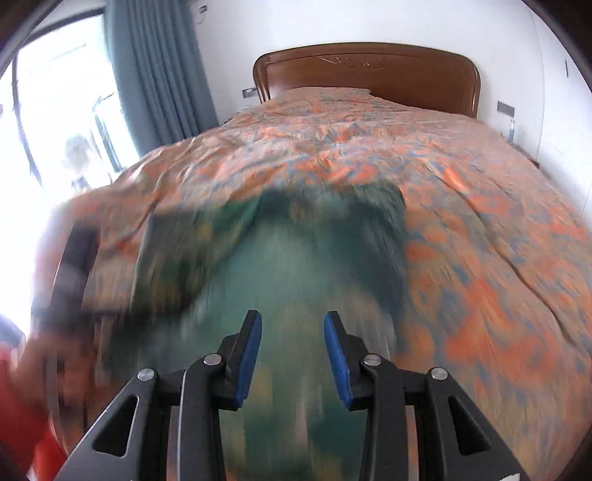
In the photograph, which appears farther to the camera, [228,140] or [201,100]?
[201,100]

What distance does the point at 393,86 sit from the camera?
114.4 centimetres

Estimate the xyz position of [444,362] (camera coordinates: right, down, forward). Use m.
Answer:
(0.138, 0.098, 0.158)

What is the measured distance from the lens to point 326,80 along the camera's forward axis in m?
1.291

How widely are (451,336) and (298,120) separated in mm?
945

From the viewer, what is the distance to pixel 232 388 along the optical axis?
0.206ft

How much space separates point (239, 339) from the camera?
85mm

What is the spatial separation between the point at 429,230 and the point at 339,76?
158.2 centimetres

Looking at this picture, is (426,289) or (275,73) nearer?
(426,289)

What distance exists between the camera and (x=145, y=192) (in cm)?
44.2

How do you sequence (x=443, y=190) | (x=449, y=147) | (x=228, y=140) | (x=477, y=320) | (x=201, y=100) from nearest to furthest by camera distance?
(x=477, y=320)
(x=443, y=190)
(x=449, y=147)
(x=228, y=140)
(x=201, y=100)

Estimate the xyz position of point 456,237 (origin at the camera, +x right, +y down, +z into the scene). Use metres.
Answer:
(0.223, -0.025, 0.256)

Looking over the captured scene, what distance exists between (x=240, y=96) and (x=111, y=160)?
1380 millimetres

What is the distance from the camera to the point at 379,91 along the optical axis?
3.965ft

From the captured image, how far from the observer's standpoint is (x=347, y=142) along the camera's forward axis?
2.021 feet

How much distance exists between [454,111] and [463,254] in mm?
1616

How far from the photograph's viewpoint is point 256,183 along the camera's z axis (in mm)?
392
